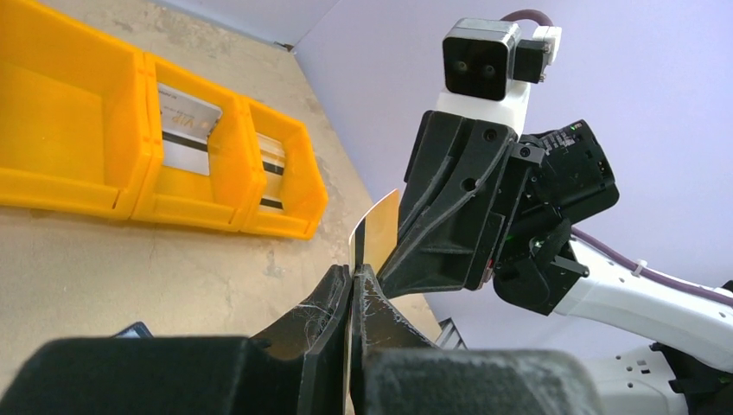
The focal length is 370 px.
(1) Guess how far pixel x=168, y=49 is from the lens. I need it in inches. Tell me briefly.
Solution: The scene depth at pixel x=168, y=49 is 21.3 in.
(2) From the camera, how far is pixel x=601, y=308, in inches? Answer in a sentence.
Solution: Relative to the camera, pixel x=601, y=308 sits at a depth of 12.9 in.
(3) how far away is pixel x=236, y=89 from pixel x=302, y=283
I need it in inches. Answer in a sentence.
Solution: The segment joining pixel x=302, y=283 and pixel x=236, y=89 has a length of 13.7 in.
